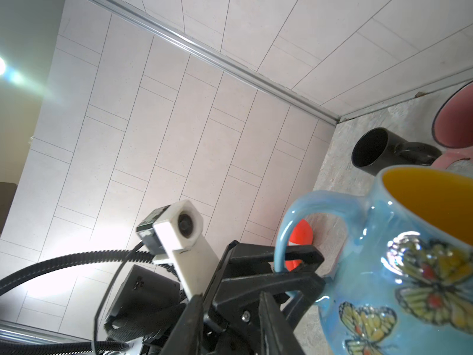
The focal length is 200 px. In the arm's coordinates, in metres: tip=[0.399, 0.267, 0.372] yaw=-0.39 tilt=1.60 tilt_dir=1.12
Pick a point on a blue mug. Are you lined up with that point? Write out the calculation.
Blue mug: at (425, 290)
Going straight down, the gripper lands at: (365, 347)
Offset right in the image: about 0.044 m
Offset up in the image: about -0.005 m, after correcting for the viewing angle (in raw pixels, the point is above the landing spot)
Image right, in the arm's axes = (cos(yaw), sin(yaw)) = (cos(-0.39), sin(-0.39)) = (0.925, -0.380)
Image up, in the arm's axes = (-sin(yaw), cos(yaw)) = (0.380, 0.925)
Move = offset right * image right + offset up * image up = 0.044 * (0.925, -0.380) + (-0.005) * (0.380, 0.925) = (0.039, -0.021) m
Target = tip + move = (0.399, 0.267) + (0.039, -0.021) = (0.438, 0.246) m
Distance to move = sqrt(0.039^2 + (-0.021)^2) = 0.044 m
Lined up (within 0.02 m)? 0.044 >= 0.02, so no
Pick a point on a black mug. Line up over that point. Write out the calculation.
Black mug: at (388, 144)
Going straight down, the gripper lands at: (365, 347)
Offset right in the image: about 0.124 m
Offset up in the image: about 0.296 m
Image right, in the arm's axes = (cos(yaw), sin(yaw)) = (cos(-0.39), sin(-0.39)) = (0.925, -0.380)
Image up, in the arm's axes = (-sin(yaw), cos(yaw)) = (0.380, 0.925)
Move = offset right * image right + offset up * image up = 0.124 * (0.925, -0.380) + 0.296 * (0.380, 0.925) = (0.227, 0.227) m
Target = tip + move = (0.399, 0.267) + (0.227, 0.227) = (0.626, 0.494) m
Distance to move = sqrt(0.227^2 + 0.227^2) = 0.321 m
Already lined up (within 0.02 m)? 0.321 >= 0.02, so no
